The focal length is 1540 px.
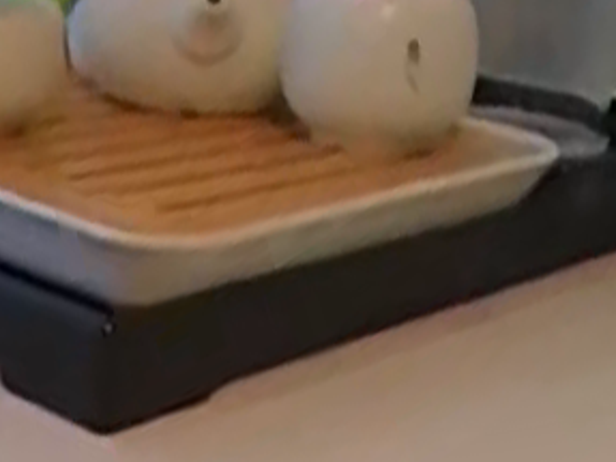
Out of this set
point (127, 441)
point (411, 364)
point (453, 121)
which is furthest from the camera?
point (453, 121)

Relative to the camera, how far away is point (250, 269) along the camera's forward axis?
0.429 m

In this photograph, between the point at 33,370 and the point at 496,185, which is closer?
the point at 33,370

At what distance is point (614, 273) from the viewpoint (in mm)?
530

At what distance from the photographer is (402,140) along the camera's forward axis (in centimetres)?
52.1

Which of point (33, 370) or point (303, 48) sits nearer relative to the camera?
point (33, 370)

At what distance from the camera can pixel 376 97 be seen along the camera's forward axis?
0.510m

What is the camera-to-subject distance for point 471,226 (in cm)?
49.7

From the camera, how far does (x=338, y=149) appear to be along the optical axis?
20.29 inches

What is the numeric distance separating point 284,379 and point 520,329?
10.7 cm

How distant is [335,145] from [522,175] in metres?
0.061

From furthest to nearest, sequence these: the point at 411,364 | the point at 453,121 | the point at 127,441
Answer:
the point at 453,121
the point at 411,364
the point at 127,441

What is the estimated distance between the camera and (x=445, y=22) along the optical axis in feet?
1.658

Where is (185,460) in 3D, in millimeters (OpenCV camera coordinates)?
(-33, 62, 414)

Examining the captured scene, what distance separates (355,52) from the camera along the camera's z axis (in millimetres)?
507

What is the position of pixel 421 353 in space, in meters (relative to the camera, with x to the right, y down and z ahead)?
(0.035, 0.037, 0.474)

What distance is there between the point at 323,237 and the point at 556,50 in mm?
213

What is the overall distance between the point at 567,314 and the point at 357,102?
9.9 centimetres

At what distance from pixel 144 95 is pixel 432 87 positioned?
0.103m

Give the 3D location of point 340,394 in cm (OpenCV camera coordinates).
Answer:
(0.9, 4.8, 45.1)

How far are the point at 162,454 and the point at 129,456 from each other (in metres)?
0.011

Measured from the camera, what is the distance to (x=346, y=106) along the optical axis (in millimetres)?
509

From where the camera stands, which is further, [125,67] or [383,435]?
[125,67]
